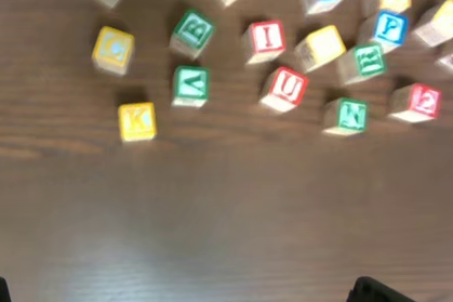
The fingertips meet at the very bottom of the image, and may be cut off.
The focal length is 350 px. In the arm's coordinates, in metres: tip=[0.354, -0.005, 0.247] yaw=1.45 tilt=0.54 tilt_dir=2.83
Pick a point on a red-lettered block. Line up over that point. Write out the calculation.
Red-lettered block: at (415, 99)
Spot straight below the gripper: (146, 225)
Error right in the image ~ 0.266 m
Error up in the image ~ 0.128 m
Image right, in the arm's axes = (cos(yaw), sin(yaw)) = (cos(1.45), sin(1.45)) = (0.121, 0.993)
Image up, in the arm's axes = (-sin(yaw), cos(yaw)) = (-0.993, 0.121)
Move = error right * image right + error up * image up = 0.266 * (0.121, 0.993) + 0.128 * (-0.993, 0.121) = (-0.095, 0.280) m
Target = tip + move = (0.354, -0.005) + (-0.095, 0.280) = (0.259, 0.275) m
Length of the move = sqrt((-0.095)**2 + 0.280**2) = 0.296 m
Already lined up (within 0.02 m)? 0.296 >= 0.02, so no
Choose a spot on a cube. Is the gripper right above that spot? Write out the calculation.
Cube: at (285, 86)
Spot straight below the gripper: (146, 225)
Error right in the image ~ 0.130 m
Error up in the image ~ 0.135 m
Image right, in the arm's axes = (cos(yaw), sin(yaw)) = (cos(1.45), sin(1.45)) = (0.121, 0.993)
Image up, in the arm's axes = (-sin(yaw), cos(yaw)) = (-0.993, 0.121)
Move = error right * image right + error up * image up = 0.130 * (0.121, 0.993) + 0.135 * (-0.993, 0.121) = (-0.118, 0.145) m
Target = tip + move = (0.354, -0.005) + (-0.118, 0.145) = (0.236, 0.140) m
Length of the move = sqrt((-0.118)**2 + 0.145**2) = 0.187 m
Lined up (within 0.02 m)? 0.187 >= 0.02, so no
